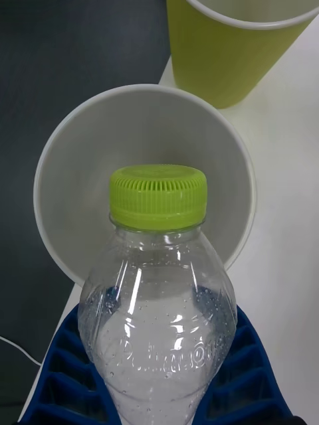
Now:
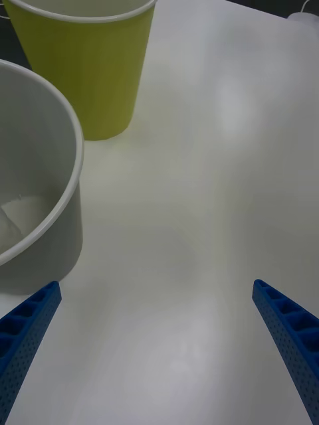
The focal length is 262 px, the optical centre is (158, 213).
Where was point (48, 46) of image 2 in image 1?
[207, 40]
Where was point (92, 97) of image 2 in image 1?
[230, 80]
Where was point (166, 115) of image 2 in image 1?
[291, 80]
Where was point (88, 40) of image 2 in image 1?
[255, 41]
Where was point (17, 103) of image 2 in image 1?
[182, 120]
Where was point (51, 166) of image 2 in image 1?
[186, 158]
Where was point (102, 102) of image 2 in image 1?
[236, 83]
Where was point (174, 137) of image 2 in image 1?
[295, 109]
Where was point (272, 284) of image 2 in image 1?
out of view
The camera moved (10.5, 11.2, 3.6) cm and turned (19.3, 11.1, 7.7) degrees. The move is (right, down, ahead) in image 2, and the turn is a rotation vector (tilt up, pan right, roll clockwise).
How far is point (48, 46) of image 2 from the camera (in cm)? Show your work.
Match in image 1: (207, 40)
Lens distortion: small
Corrected for the turn = (207, 40) rotated by (-19.3, -11.1, -7.7) degrees = (138, 147)
Shift in y = 147 − 46 = 101 px
Pixels from centre = 147 − 213 = -66 px
Depth = (focal length × move down − pixels from centre × move ahead) / shift = (262 × 11.2 − (-66) × 3.6) / 101 = (2934.4 − (-237.6)) / 101 = 3172 / 101 = 31.4 cm
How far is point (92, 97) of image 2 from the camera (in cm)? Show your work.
Match in image 1: (230, 80)
Lens distortion: small
Corrected for the turn = (230, 80) rotated by (-19.3, -11.1, -7.7) degrees = (162, 176)
Shift in y = 176 − 97 = 79 px
Pixels from centre = 176 − 213 = -37 px
Depth = (focal length × move down − pixels from centre × move ahead) / shift = (262 × 11.2 − (-37) × 3.6) / 79 = (2934.4 − (-133.2)) / 79 = 3067.6 / 79 = 38.8 cm
